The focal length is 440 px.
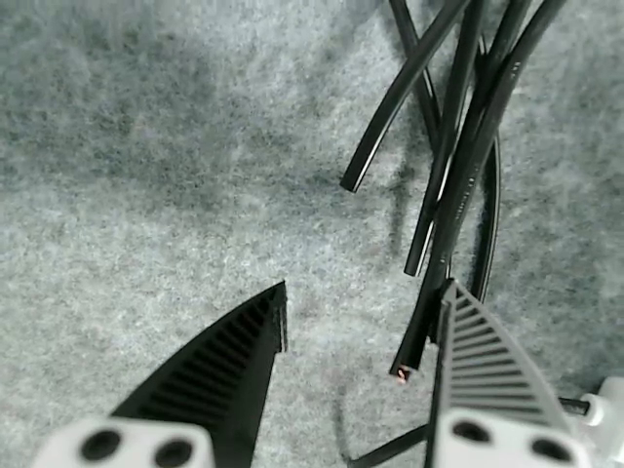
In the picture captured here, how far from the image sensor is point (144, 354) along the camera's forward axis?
0.532ft

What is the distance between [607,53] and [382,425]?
0.495 feet

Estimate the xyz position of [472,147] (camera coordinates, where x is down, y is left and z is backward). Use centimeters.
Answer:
(-2.4, -4.4, -12.2)

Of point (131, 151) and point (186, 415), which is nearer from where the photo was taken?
point (186, 415)

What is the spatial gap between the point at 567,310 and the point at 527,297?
1.6 centimetres

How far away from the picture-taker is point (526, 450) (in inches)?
2.71

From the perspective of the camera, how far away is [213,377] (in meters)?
0.093

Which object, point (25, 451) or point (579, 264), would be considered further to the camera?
point (25, 451)

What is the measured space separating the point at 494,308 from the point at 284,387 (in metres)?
0.084

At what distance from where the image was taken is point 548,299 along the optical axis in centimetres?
15.6

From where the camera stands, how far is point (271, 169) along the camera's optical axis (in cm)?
13.7

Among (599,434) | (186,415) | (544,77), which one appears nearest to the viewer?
(186,415)

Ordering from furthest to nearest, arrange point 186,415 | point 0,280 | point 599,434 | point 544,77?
point 599,434, point 0,280, point 544,77, point 186,415

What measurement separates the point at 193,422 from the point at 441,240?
8.3cm

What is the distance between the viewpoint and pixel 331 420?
0.584 feet

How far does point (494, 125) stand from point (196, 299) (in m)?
0.109

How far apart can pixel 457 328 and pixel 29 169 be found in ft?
0.436

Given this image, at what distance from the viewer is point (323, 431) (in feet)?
0.591

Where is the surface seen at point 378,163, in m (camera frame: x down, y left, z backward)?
(-0.022, -0.021, -0.137)

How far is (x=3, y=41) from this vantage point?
0.124 meters

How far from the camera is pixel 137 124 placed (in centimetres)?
13.2

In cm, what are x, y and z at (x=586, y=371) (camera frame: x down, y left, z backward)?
(5.2, -10.5, -16.8)

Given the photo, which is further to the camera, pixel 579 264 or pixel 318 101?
pixel 579 264
